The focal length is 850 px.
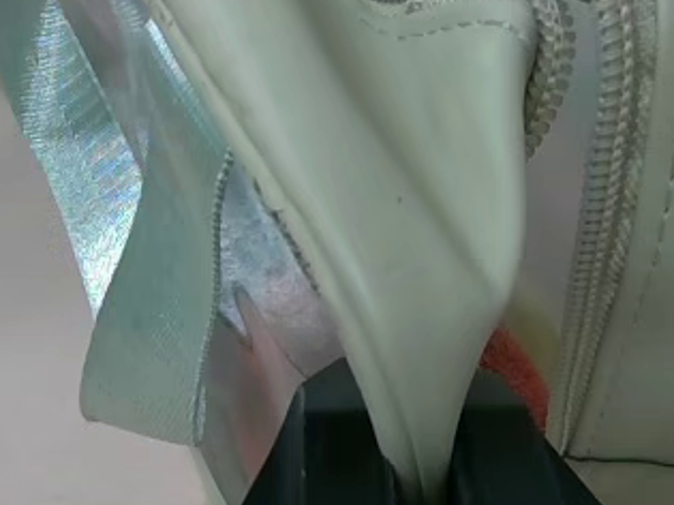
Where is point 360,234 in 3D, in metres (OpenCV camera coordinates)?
(0.002, -0.002, 0.073)

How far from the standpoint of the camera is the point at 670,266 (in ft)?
0.298

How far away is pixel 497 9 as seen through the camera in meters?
0.084

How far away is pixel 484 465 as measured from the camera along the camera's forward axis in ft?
0.224

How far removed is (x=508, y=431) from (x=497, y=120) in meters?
0.029

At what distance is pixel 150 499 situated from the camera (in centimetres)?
20.5

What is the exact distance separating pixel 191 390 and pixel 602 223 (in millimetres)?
79

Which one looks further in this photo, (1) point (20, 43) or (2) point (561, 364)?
(1) point (20, 43)

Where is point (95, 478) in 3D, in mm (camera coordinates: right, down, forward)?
(-61, 57, 209)

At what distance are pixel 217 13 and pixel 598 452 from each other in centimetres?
7.1

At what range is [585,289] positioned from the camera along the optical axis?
9.0cm

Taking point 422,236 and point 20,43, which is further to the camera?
point 20,43

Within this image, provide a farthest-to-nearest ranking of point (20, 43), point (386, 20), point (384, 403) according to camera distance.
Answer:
1. point (20, 43)
2. point (386, 20)
3. point (384, 403)

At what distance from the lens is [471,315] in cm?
7.5

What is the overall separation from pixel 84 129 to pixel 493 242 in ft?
0.458

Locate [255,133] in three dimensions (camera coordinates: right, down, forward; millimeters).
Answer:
(-8, -11, 78)

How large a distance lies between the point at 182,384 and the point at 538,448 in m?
0.083

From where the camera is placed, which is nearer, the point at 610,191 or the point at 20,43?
the point at 610,191

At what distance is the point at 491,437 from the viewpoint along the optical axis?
72 millimetres

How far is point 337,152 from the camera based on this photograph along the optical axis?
7.7cm

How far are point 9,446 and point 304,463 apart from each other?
0.562ft

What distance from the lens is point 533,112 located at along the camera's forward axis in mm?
83

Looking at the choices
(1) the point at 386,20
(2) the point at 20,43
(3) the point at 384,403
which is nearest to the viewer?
(3) the point at 384,403
